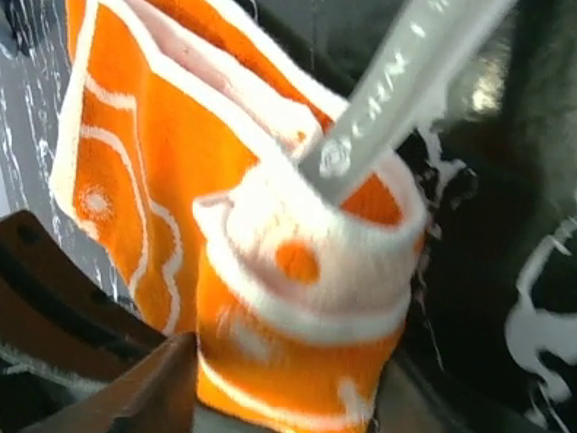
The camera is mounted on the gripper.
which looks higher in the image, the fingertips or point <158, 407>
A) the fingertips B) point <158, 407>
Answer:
A
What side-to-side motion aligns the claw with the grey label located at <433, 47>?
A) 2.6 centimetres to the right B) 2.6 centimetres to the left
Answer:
A
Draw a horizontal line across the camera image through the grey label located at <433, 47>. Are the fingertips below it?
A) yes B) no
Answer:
A
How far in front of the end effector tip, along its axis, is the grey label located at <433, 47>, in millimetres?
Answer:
12 millimetres
